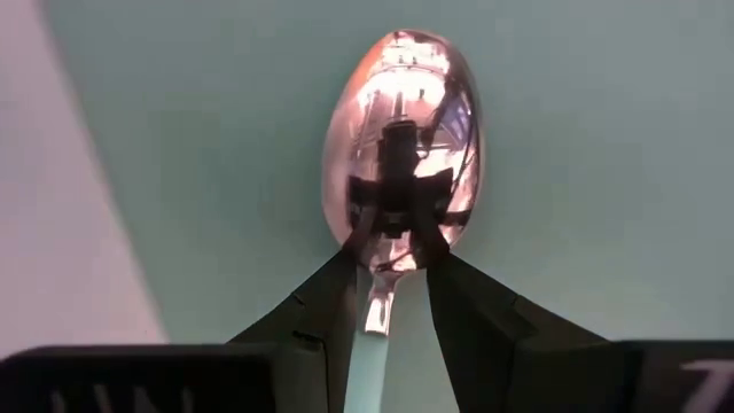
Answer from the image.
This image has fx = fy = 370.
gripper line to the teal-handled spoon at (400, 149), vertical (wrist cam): 4 cm up
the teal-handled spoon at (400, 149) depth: 8 cm
